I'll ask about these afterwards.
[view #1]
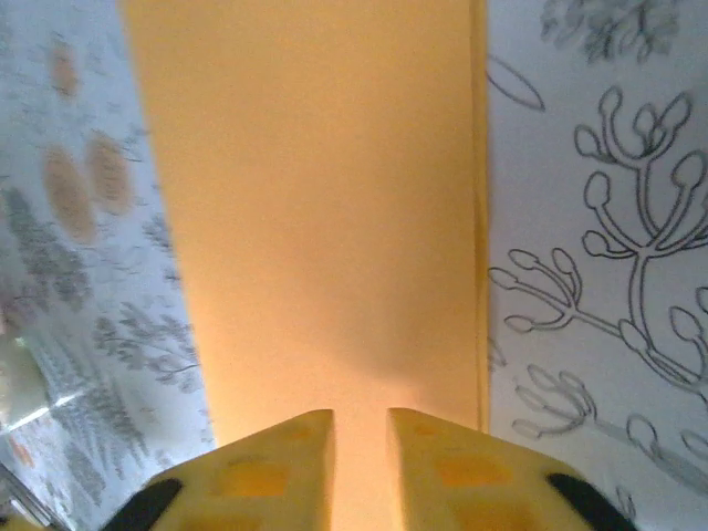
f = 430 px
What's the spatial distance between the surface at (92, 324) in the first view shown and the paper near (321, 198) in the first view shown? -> 16.9 cm
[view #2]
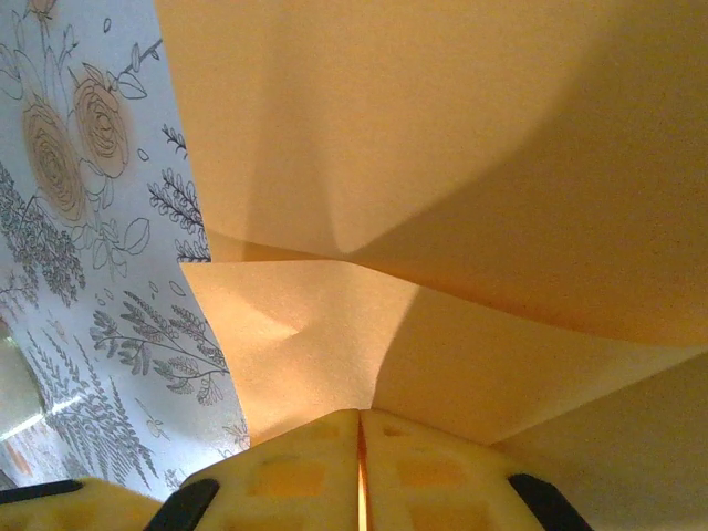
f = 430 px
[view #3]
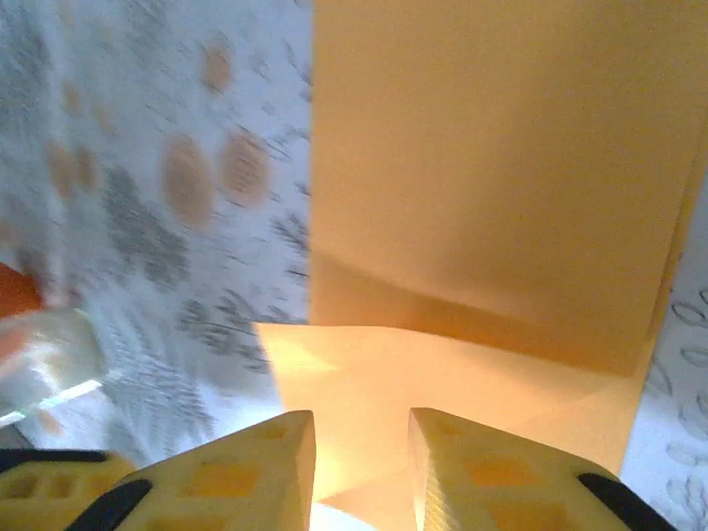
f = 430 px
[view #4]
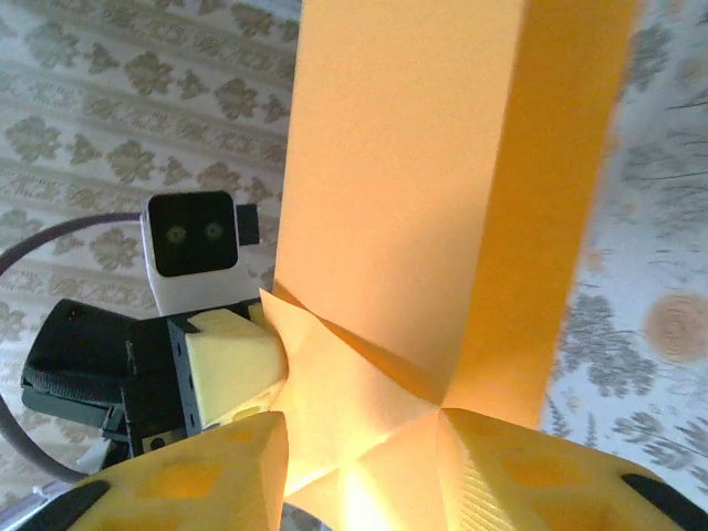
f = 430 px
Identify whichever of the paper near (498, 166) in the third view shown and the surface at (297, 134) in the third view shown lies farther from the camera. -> the surface at (297, 134) in the third view shown
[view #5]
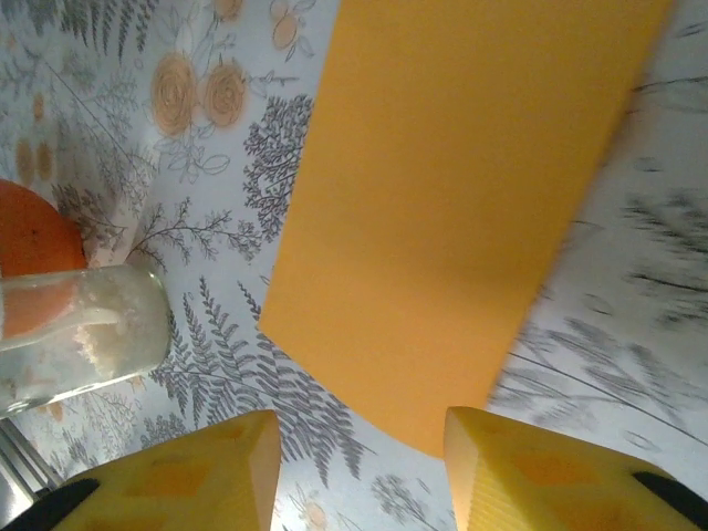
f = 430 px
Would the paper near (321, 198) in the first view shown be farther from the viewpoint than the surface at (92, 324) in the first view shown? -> no
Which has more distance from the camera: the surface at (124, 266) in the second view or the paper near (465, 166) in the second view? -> the surface at (124, 266) in the second view
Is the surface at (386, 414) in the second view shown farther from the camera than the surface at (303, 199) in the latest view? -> no
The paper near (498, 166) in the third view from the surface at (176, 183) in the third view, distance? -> 14.6 cm
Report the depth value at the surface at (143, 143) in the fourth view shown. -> 68.8 cm
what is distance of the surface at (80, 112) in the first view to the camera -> 15.0 cm
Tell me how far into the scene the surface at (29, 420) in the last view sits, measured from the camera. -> 41.6 cm
